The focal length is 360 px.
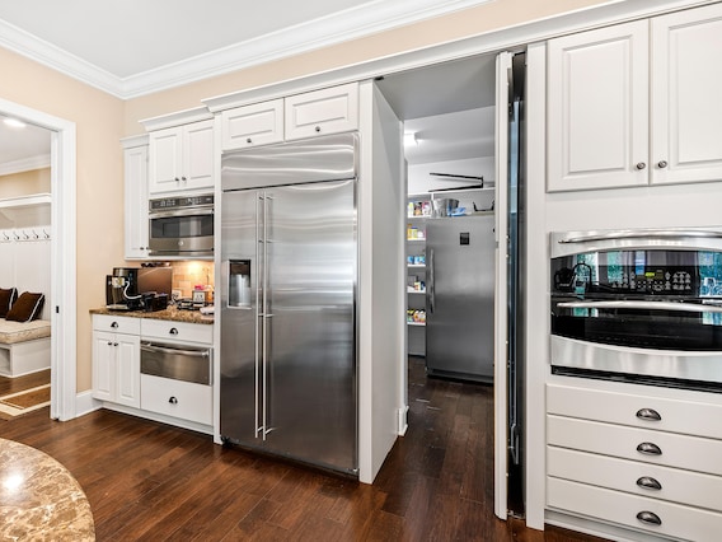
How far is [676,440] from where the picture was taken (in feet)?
5.43

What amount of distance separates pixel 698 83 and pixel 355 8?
1962mm

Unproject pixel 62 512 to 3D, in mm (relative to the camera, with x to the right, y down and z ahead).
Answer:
(-526, 425, 610)

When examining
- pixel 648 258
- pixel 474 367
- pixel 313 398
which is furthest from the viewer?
pixel 474 367

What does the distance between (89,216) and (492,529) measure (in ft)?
12.4

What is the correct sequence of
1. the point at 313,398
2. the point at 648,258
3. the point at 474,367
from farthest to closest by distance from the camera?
1. the point at 474,367
2. the point at 313,398
3. the point at 648,258

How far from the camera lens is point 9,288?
5.12 metres

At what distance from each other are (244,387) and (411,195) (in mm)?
3771

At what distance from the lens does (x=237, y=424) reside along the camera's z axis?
2470 millimetres

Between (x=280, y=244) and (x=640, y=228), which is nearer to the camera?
(x=640, y=228)

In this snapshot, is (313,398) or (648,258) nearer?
(648,258)

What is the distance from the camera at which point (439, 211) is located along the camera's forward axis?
15.6 ft

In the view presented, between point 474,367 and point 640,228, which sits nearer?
point 640,228

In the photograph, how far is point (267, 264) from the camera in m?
2.36

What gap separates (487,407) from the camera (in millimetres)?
3455

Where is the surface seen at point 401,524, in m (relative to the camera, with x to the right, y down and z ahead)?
(0.20, 1.30, 1.86)

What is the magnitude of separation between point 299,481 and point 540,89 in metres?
2.55

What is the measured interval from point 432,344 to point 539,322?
2.57 meters

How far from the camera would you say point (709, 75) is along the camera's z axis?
5.34ft

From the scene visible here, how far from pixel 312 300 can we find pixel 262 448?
1.08 metres

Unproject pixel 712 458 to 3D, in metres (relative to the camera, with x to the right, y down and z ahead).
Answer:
(1.49, 0.80, 1.62)

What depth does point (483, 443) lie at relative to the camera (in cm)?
274

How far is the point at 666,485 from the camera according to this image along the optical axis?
5.49 feet
